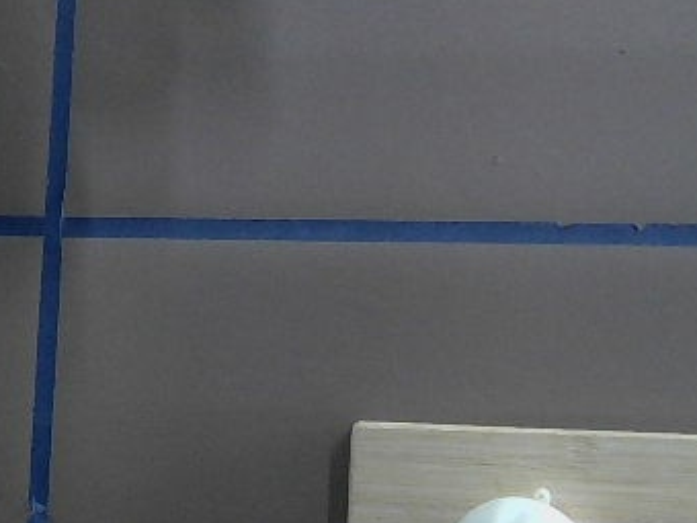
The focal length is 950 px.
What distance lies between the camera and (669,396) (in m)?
0.417

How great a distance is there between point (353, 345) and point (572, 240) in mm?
106

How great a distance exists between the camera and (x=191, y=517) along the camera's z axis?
420 mm

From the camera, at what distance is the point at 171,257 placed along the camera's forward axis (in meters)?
0.441

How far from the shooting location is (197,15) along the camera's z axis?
0.459 m

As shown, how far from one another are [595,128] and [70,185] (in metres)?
0.242

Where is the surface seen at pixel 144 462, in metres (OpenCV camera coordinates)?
(-0.093, 0.092, 0.426)

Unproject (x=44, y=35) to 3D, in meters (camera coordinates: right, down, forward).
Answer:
(-0.148, -0.109, 0.463)

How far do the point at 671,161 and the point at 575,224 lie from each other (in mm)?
49

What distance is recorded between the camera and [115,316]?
438 millimetres

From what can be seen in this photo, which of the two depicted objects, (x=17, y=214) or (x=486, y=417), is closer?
(x=486, y=417)

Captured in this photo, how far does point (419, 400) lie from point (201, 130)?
161 mm

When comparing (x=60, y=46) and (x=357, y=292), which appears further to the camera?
(x=60, y=46)

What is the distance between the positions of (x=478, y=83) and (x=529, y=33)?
3.1cm

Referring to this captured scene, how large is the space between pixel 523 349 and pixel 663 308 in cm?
6.1

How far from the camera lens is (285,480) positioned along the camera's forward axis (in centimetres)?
42.0

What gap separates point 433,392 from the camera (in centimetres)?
42.2

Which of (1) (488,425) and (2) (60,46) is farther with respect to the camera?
(2) (60,46)

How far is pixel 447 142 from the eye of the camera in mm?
440

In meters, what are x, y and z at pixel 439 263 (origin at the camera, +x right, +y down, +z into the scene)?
(0.040, 0.001, 0.432)

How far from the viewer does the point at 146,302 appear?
0.438 meters
